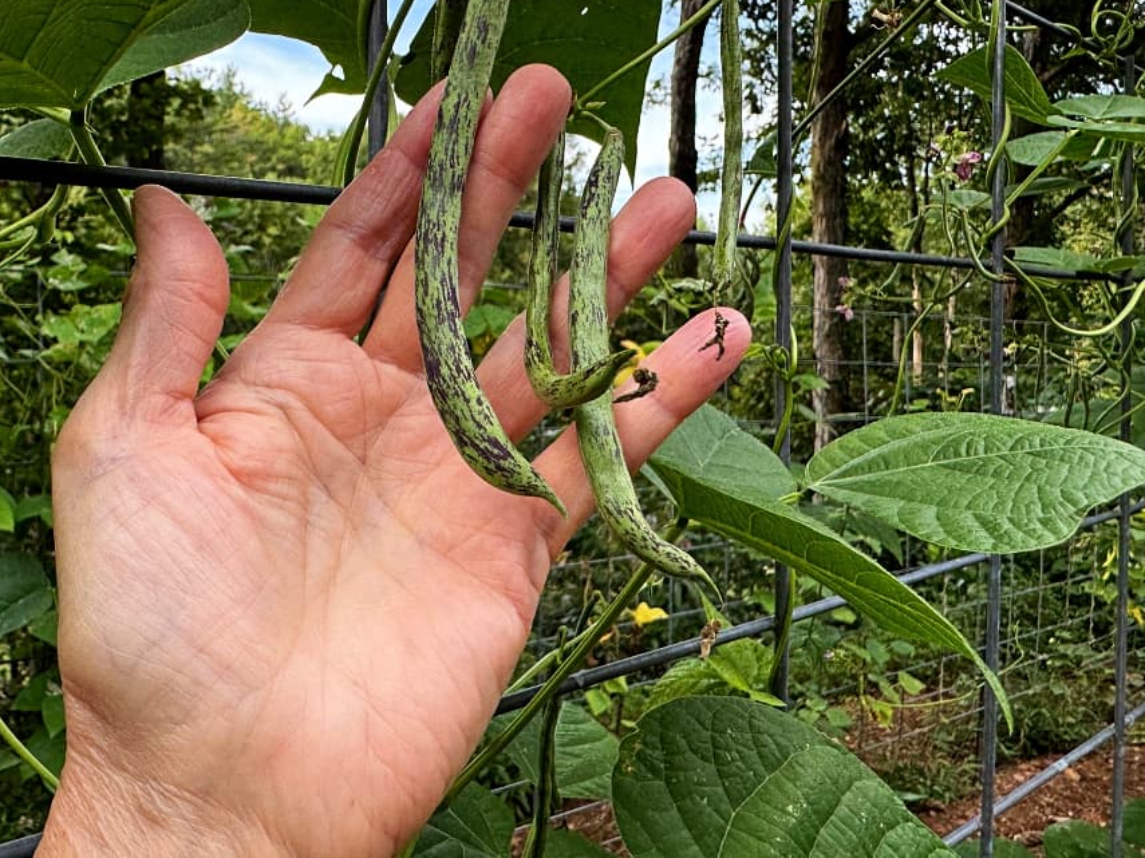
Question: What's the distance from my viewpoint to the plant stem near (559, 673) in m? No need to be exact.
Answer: 0.42 m

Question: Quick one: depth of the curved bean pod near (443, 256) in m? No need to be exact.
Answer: 0.31 m

